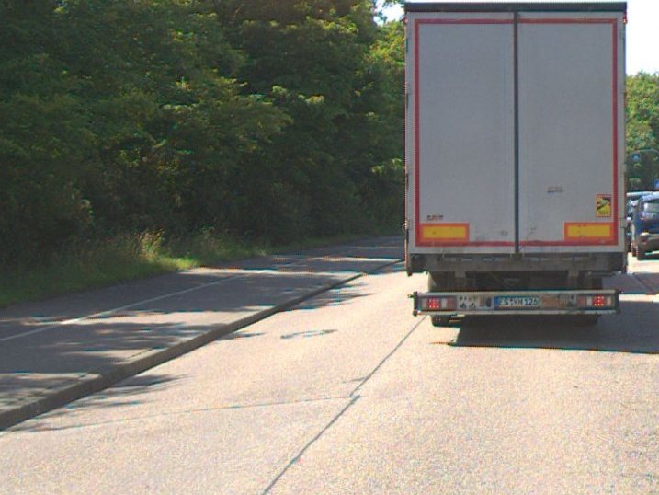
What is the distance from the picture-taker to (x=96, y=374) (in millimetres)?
16099

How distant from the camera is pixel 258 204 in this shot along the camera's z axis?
5515 cm

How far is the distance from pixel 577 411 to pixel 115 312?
14.9m

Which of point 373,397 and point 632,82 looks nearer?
point 373,397

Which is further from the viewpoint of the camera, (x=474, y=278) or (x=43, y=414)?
(x=474, y=278)

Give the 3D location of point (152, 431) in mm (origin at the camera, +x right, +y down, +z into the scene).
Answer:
(-1311, 1314, 11510)

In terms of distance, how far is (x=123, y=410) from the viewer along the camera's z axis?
530 inches

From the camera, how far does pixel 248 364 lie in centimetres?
1671

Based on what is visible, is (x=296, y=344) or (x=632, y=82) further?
(x=296, y=344)

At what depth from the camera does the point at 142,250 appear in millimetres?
38622

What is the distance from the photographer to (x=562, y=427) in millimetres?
10333

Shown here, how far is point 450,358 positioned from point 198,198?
35258 mm

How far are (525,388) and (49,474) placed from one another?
4405mm

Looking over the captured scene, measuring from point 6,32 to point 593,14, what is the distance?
664 inches

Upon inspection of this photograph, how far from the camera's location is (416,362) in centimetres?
1516

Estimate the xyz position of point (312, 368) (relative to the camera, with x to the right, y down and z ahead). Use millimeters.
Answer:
(-154, 1177, 15386)

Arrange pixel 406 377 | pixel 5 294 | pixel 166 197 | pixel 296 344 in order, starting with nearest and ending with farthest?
pixel 406 377, pixel 296 344, pixel 5 294, pixel 166 197

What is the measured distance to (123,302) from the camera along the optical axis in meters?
27.3

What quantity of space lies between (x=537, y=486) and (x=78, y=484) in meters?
2.88

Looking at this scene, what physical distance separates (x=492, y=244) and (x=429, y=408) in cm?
528

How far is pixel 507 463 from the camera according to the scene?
29.5 feet

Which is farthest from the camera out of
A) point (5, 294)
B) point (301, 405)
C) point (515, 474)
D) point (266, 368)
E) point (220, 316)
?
point (5, 294)

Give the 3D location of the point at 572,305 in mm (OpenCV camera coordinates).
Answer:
(2736, 629, 16707)
